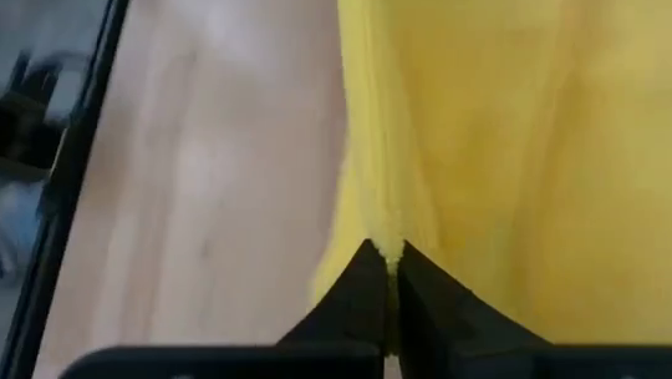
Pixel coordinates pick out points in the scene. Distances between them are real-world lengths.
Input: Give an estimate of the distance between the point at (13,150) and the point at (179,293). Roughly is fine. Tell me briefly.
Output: Around 16 cm.
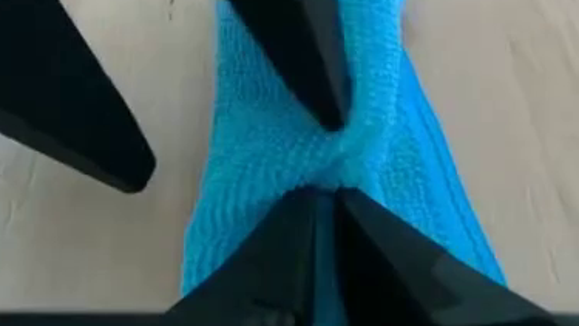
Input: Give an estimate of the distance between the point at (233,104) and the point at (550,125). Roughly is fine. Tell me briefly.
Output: Around 8 cm.
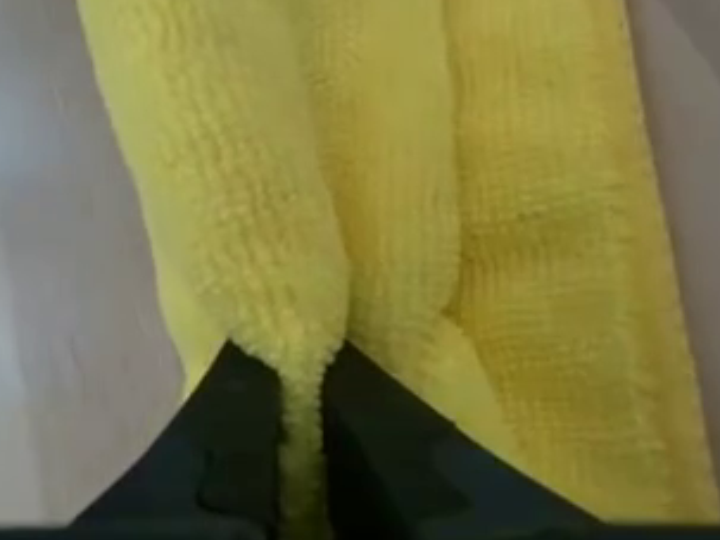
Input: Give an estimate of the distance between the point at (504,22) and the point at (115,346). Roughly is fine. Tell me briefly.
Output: Around 9 cm.
